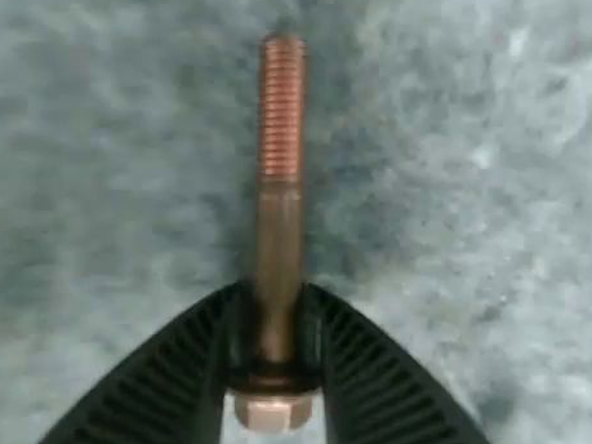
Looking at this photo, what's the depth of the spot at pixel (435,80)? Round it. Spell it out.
thirteen centimetres
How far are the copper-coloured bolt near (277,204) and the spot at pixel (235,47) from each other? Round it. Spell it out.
four centimetres
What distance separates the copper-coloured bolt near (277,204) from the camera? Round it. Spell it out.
twelve centimetres
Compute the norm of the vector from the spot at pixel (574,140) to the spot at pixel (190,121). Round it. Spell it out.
nine centimetres
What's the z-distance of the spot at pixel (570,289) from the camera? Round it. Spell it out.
thirteen centimetres
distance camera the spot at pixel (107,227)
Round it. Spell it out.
thirteen centimetres
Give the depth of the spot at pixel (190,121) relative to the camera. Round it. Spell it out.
thirteen centimetres
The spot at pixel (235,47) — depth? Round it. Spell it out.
thirteen centimetres
